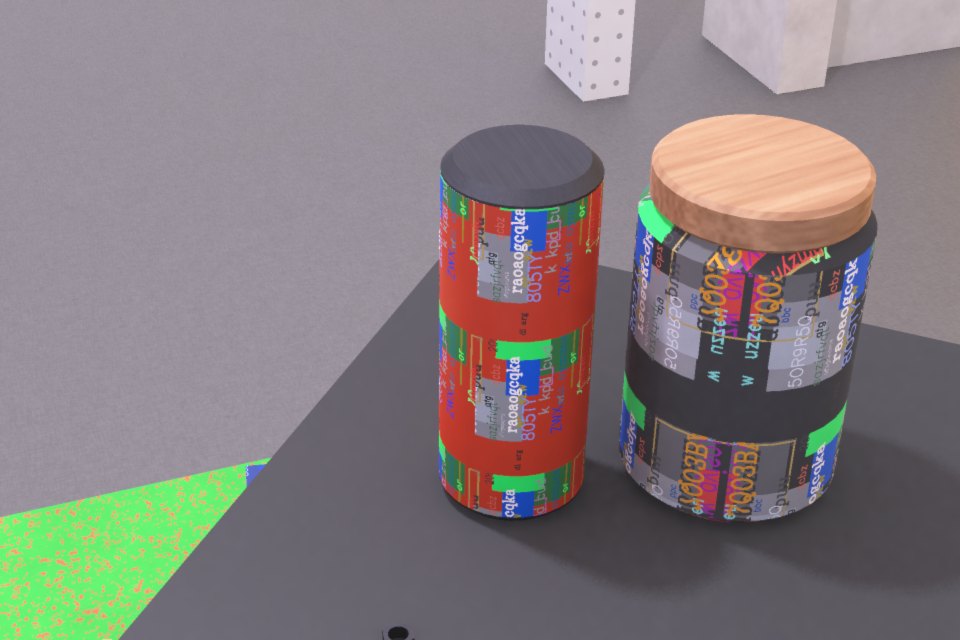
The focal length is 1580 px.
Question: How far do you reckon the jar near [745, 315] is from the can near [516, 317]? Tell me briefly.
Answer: Around 7.4 centimeters, point to point.

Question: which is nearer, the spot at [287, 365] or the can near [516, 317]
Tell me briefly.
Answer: Closer: the can near [516, 317]

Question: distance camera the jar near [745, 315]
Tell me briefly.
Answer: 50.8 centimeters, roughly.

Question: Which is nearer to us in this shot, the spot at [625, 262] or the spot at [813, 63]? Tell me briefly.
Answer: The spot at [625, 262] is nearer.

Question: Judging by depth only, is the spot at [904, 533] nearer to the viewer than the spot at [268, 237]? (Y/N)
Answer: Y.

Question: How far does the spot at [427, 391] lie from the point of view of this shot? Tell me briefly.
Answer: That's 62.6 centimeters.

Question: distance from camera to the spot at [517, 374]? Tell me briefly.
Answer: 52.1 centimeters.

